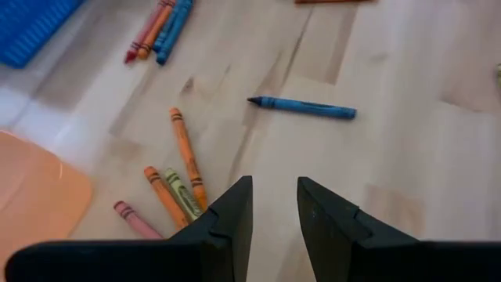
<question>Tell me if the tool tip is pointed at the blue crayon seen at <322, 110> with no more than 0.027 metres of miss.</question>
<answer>nope</answer>
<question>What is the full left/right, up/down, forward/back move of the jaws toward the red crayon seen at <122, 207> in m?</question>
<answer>0.108 to the left, 0.055 down, 0.065 forward</answer>
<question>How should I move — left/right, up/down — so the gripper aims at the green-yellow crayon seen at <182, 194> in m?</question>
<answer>0.063 to the left, 0.045 down</answer>
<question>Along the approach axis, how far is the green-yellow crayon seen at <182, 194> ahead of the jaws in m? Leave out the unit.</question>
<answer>0.068</answer>
